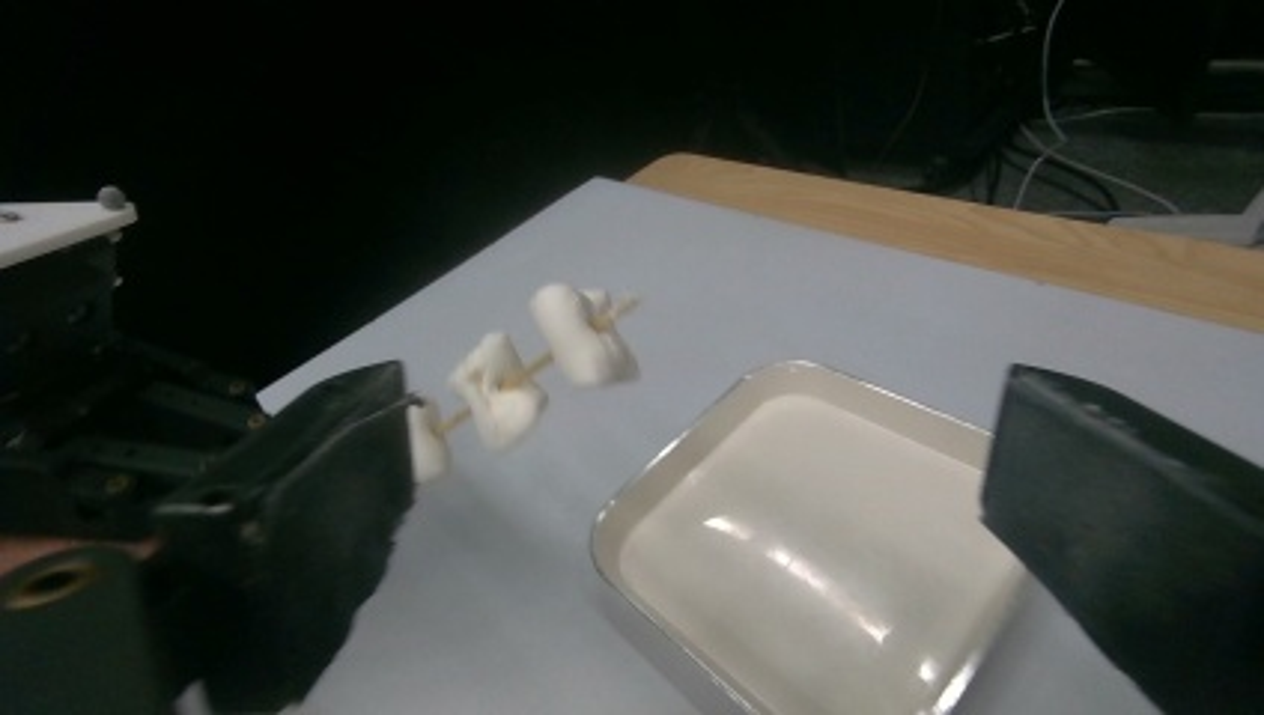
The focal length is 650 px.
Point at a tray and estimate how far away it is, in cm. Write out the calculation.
Pixel: (791, 543)
Endpoints: (701, 420), (972, 670)
Size in the image = sqrt((972 - 701)^2 + (670 - 420)^2) = 369 px
True size ≈ 15.2 cm
Depth = focal length * true size / size in the image = 650 * 15.2 / 369 = 26.8 cm
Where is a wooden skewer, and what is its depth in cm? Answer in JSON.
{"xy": [511, 379], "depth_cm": 16.6}
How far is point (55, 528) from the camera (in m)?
0.18
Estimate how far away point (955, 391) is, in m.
0.31
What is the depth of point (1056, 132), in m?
1.54
